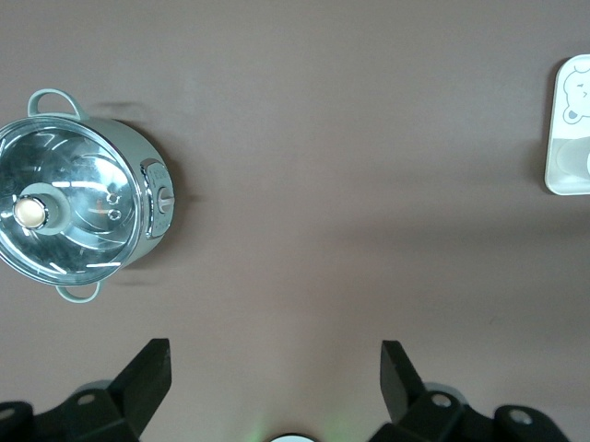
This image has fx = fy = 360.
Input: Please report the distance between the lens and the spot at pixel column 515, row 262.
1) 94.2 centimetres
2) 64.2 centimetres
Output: 2) 64.2 centimetres
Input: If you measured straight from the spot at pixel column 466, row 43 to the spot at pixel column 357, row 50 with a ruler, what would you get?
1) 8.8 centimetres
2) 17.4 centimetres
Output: 2) 17.4 centimetres
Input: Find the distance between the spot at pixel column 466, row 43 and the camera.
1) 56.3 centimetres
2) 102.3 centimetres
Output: 1) 56.3 centimetres
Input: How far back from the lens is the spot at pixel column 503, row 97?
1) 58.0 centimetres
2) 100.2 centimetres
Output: 1) 58.0 centimetres
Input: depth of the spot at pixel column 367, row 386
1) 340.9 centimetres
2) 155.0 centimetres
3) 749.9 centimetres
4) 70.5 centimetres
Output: 4) 70.5 centimetres
